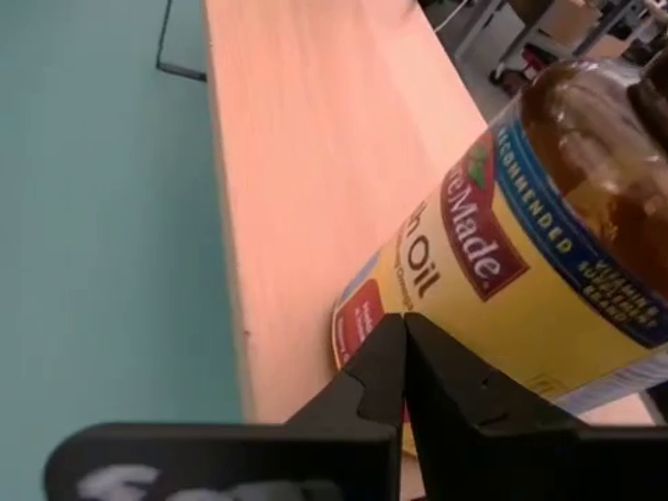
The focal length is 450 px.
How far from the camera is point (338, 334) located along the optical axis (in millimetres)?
150

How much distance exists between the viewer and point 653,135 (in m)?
0.08

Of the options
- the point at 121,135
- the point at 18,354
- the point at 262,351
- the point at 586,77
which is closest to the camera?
the point at 586,77

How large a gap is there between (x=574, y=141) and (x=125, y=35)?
1.486 feet

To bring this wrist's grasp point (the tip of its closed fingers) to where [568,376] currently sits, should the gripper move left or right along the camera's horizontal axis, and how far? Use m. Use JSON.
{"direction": "right", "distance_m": 0.035}

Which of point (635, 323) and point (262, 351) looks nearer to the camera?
point (635, 323)

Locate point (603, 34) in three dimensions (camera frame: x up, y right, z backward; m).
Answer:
(1.538, 1.914, -3.083)

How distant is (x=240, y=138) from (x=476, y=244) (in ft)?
0.43

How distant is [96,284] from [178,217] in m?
0.08

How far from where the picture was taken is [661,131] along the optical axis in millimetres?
79

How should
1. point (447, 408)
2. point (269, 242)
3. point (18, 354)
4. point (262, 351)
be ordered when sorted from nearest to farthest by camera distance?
point (447, 408) < point (262, 351) < point (269, 242) < point (18, 354)

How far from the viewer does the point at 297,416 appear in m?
0.06

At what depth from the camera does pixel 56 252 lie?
0.923 ft

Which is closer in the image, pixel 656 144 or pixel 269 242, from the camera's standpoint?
pixel 656 144

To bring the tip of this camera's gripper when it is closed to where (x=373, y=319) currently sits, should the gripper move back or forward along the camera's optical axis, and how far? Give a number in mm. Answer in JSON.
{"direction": "forward", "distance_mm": 21}

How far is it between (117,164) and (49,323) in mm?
132

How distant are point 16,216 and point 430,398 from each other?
300 mm

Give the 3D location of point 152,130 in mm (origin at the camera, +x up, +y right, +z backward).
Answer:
(98, -148, -374)

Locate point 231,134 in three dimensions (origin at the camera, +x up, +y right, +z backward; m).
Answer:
(0.049, -0.043, -0.194)

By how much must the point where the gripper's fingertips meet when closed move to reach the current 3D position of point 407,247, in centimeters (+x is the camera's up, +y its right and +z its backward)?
(2.0, 0.3, -1.1)

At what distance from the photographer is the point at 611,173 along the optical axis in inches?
3.08

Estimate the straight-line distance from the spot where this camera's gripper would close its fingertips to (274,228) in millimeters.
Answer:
83

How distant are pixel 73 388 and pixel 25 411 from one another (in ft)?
0.07

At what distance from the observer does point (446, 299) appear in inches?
4.10

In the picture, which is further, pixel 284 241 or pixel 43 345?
pixel 43 345

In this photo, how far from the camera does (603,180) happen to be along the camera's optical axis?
79mm

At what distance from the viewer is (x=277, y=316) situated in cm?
15.5
